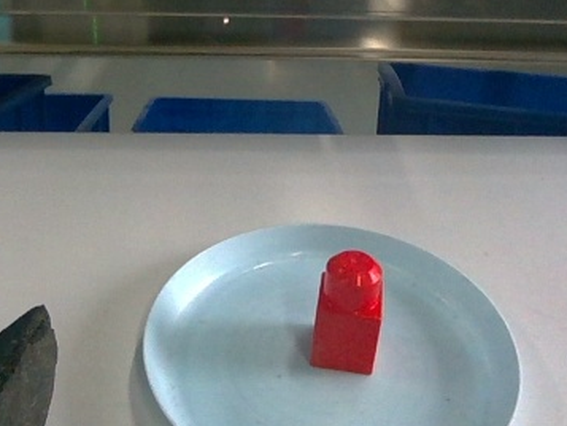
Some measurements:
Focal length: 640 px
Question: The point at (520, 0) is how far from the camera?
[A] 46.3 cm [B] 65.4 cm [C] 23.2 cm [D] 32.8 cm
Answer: [A] 46.3 cm

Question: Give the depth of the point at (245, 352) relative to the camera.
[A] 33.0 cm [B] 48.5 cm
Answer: [A] 33.0 cm

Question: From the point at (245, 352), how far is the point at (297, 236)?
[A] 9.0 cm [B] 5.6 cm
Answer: [A] 9.0 cm

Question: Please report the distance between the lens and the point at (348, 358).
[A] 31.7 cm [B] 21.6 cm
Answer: [A] 31.7 cm

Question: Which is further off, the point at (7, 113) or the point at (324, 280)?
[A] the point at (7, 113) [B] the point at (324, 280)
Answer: [A] the point at (7, 113)

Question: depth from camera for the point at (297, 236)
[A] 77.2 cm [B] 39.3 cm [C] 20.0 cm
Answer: [B] 39.3 cm

